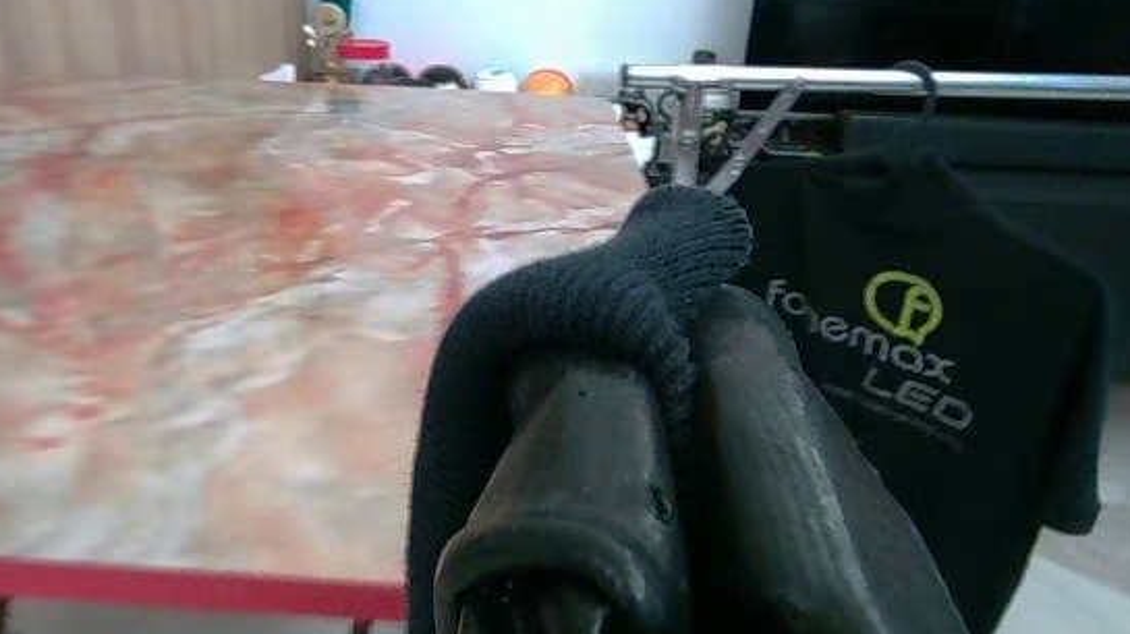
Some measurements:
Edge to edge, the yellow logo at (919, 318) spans 7.3 cm.
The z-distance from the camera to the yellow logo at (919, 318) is 76.9 cm.
